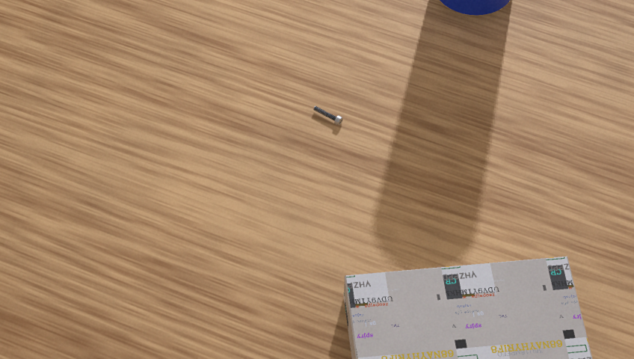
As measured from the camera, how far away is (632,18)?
0.934m

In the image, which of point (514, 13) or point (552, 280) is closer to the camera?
point (552, 280)

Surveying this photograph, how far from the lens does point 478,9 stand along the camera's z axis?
0.923 metres

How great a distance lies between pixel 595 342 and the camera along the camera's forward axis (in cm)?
79.5

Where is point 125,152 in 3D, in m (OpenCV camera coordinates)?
(-0.115, -0.016, 0.868)

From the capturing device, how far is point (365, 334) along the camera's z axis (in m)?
0.769

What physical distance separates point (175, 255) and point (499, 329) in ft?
0.622

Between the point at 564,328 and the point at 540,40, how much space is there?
0.225m

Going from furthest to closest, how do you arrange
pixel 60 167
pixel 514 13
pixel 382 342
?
pixel 514 13 → pixel 60 167 → pixel 382 342

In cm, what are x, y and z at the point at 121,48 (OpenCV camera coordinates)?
(-12.4, -8.3, 91.6)

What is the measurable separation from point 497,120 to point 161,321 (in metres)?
0.242

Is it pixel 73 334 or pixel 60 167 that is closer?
pixel 73 334

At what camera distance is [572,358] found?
2.500 ft

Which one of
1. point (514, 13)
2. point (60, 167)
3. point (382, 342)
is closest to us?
point (382, 342)

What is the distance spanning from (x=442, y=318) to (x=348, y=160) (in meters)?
0.134

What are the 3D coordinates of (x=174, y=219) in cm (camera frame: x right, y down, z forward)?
(-8.3, 2.3, 84.0)

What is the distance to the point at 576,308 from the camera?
0.780m

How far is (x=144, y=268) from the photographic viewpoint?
0.821 meters

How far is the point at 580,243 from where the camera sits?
0.833 m

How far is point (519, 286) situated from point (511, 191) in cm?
8.4

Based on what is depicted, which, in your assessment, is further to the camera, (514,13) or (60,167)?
(514,13)

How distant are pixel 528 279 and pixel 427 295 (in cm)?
5.7

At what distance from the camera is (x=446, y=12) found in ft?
3.070
